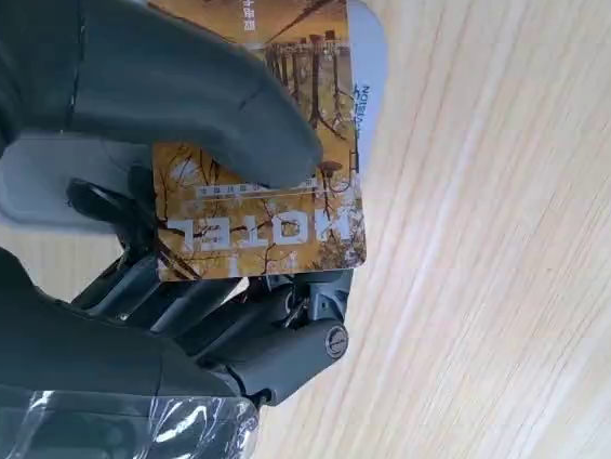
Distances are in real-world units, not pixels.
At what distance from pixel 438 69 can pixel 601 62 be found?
6.9 centimetres

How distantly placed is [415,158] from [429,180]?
0.01 metres

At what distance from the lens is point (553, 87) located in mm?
185

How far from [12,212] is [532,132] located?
0.20m

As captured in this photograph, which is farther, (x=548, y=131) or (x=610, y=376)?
(x=610, y=376)

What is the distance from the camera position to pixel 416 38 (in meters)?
0.17

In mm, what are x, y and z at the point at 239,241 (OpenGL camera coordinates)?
(-17, -3, -121)

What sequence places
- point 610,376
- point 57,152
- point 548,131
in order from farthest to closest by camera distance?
point 610,376 > point 548,131 > point 57,152

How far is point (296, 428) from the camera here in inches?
9.67

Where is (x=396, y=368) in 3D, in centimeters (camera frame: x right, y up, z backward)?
(4.7, -7.1, -23.8)

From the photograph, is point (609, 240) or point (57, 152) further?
point (609, 240)

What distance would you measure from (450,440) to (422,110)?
19.5 cm

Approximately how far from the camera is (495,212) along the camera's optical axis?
20.7 cm

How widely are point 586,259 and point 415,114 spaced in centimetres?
12.1

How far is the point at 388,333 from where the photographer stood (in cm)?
22.7

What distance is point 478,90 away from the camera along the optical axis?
0.594ft

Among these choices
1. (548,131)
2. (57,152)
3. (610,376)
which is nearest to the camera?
(57,152)

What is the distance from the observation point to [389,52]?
0.17m

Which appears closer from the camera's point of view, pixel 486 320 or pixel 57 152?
pixel 57 152

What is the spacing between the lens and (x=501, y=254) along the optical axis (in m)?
0.22

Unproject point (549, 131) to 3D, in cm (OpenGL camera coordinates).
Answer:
(10.2, 4.1, -19.4)

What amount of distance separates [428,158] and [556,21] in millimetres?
68

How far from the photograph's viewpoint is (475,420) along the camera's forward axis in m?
0.27
